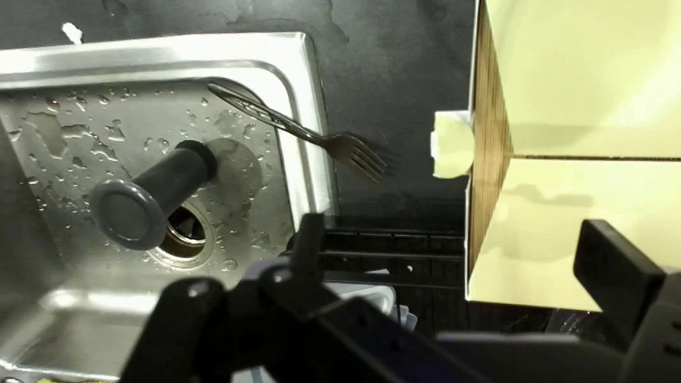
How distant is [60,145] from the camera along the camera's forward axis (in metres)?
0.610

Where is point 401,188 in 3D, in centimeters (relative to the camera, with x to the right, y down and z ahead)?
(4.9, -0.2, 37.4)

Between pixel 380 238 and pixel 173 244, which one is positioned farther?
pixel 173 244

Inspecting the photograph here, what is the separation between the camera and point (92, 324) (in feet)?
2.248

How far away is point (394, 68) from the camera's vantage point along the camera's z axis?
0.334 metres

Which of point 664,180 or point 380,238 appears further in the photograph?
point 380,238

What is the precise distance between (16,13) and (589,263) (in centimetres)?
45.7

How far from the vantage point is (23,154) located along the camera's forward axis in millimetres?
633

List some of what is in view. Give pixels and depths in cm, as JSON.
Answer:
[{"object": "fork", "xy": [297, 127], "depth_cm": 37.0}]

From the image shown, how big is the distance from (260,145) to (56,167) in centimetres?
29.0

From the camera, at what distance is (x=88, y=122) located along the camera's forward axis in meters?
0.581

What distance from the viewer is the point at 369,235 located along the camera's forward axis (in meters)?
0.342

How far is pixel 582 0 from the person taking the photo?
15.9 centimetres

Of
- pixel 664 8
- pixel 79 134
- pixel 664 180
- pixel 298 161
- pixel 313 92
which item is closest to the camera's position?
pixel 664 8

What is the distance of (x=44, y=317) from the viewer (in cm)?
69.1

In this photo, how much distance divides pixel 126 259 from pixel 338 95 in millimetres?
467

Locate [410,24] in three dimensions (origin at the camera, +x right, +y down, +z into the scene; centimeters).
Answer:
(4.8, -11.4, 31.8)

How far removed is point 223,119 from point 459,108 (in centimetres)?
29.5
